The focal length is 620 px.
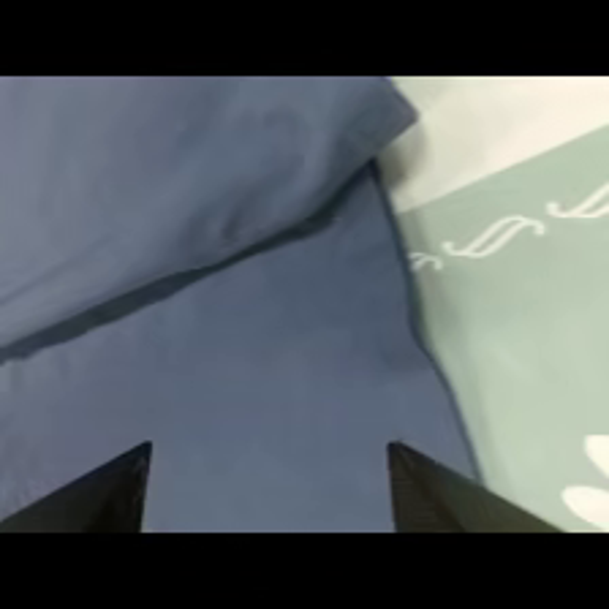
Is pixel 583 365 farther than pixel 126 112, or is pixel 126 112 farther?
pixel 126 112

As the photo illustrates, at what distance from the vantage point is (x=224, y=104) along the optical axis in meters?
0.279

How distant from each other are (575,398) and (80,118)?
275mm

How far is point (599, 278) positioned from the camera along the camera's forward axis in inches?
8.16

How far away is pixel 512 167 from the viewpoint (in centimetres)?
21.7

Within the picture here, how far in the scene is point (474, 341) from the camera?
0.233 meters

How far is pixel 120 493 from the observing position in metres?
0.163

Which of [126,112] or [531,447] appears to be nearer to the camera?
[531,447]

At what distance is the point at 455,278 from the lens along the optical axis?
234 mm

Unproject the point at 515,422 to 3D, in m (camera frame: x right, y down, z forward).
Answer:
(0.092, 0.031, 0.230)

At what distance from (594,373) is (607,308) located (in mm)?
23

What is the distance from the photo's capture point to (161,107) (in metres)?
0.300

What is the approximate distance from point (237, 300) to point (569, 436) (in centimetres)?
15.1

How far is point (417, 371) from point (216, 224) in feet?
0.375

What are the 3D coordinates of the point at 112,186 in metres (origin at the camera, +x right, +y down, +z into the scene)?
(-0.080, -0.080, 0.329)

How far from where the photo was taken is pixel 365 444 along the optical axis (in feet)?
0.882

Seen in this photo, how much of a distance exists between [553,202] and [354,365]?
0.098 m

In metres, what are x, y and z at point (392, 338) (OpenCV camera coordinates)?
(0.052, 0.000, 0.253)

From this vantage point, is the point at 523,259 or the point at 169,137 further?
the point at 169,137

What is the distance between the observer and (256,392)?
0.979 feet

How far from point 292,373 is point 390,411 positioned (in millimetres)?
50
